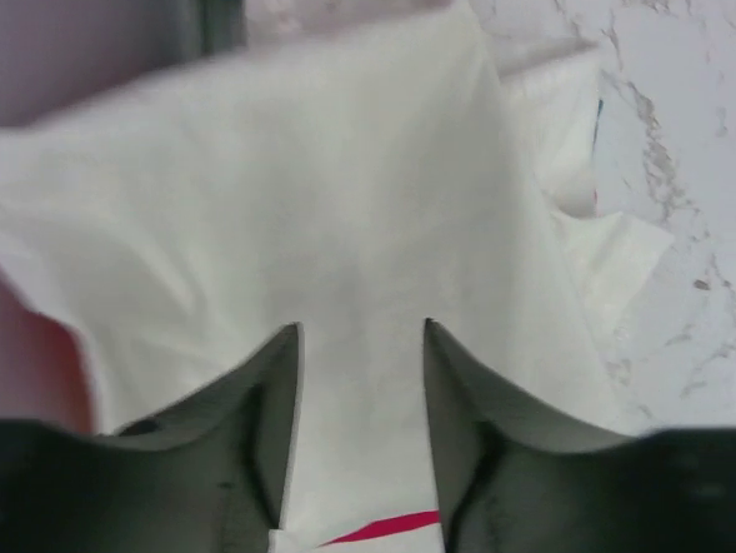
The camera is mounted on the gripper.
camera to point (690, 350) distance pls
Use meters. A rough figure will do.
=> 0.32 meters
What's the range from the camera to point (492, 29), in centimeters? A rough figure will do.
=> 30 centimeters
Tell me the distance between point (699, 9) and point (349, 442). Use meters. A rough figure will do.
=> 0.33 meters
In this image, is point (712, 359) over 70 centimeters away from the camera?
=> no
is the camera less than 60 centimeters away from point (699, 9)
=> yes
